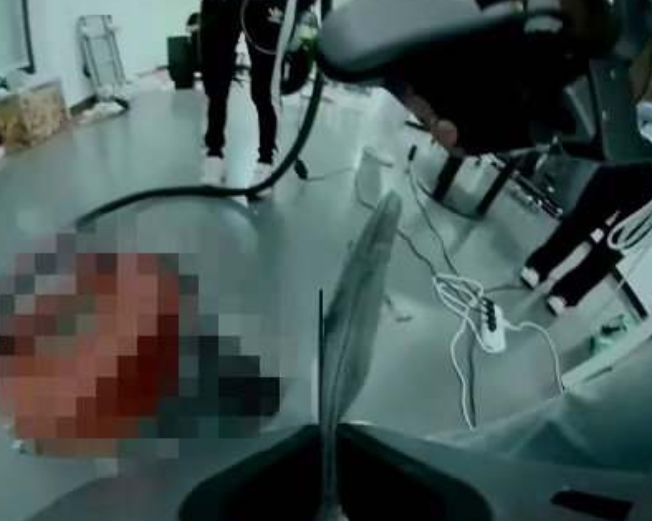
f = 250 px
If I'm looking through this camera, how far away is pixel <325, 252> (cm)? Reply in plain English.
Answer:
The range from the camera to pixel <325, 252> is 92.3 cm.
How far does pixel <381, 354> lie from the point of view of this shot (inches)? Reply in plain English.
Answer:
From the viewpoint of this photo, pixel <381, 354> is 26.4 in away.
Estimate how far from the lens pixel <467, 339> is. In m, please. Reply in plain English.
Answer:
The camera sees pixel <467, 339> at a depth of 0.773 m.
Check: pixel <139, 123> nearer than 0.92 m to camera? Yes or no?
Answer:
no
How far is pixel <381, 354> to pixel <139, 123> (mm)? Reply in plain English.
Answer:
From pixel <381, 354> to pixel <139, 123> it is 2346 mm.
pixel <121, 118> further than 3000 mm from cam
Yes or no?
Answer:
no
